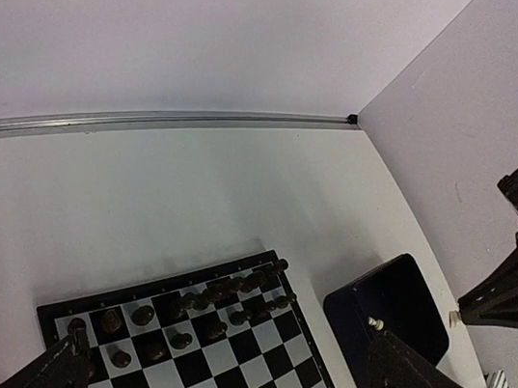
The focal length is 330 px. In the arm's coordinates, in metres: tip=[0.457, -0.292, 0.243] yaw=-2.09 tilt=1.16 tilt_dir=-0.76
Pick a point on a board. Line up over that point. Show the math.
Board: pixel (259, 375)
Where the gripper would land: (110, 381)
Error right in the image ≈ 0.151 m
Error up in the image ≈ 0.018 m
Image right, in the arm's axes = (cos(yaw), sin(yaw)) = (cos(-2.09), sin(-2.09)) = (-0.496, -0.868)
Image up, in the arm's axes = (-sin(yaw), cos(yaw)) = (0.868, -0.496)
Move = error right × image right + error up × image up = 0.151 × (-0.496, -0.868) + 0.018 × (0.868, -0.496) = (-0.059, -0.140) m
New position = tip + move = (0.457, -0.292) + (-0.059, -0.140) = (0.398, -0.432) m
Distance to move = √((-0.059)² + (-0.140)²) = 0.152 m
Lined up before moving (within 0.02 m)? 0.152 ≥ 0.02, so no
